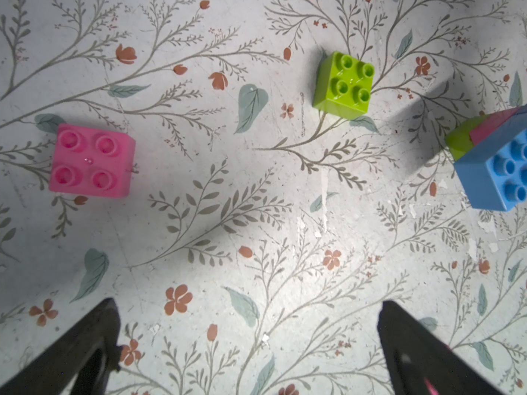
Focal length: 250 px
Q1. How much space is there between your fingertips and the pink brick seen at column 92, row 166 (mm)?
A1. ~103 mm

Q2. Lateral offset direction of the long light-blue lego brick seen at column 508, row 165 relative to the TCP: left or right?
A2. Right

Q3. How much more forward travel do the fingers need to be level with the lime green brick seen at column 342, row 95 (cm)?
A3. ~10.0 cm

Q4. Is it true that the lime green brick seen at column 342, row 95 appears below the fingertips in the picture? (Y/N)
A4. N

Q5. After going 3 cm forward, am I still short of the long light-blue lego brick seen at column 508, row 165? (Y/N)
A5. Y

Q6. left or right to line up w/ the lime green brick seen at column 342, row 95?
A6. Right

